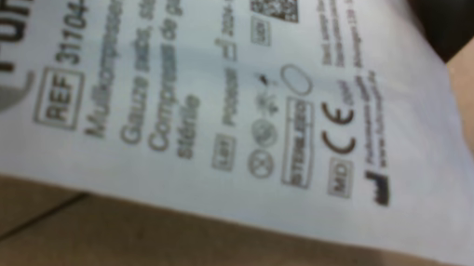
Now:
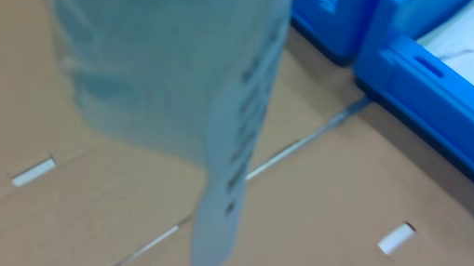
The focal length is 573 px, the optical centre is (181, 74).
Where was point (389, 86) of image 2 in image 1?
out of view
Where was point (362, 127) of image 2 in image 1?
out of view
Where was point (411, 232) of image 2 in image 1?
out of view
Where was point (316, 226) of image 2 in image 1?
out of view
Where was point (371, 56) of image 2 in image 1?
out of view
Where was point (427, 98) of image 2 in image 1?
out of view
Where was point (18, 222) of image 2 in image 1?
out of view
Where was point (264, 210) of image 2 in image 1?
out of view
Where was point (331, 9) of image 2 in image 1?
out of view
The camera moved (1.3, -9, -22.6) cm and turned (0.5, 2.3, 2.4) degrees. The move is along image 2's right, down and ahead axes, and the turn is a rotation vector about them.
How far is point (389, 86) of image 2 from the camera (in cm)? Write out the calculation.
Match in image 1: out of view, so can't triangulate
Depth ≈ 38.2 cm
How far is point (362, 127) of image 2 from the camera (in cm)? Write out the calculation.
Match in image 1: out of view, so can't triangulate
Depth ≈ 40.1 cm
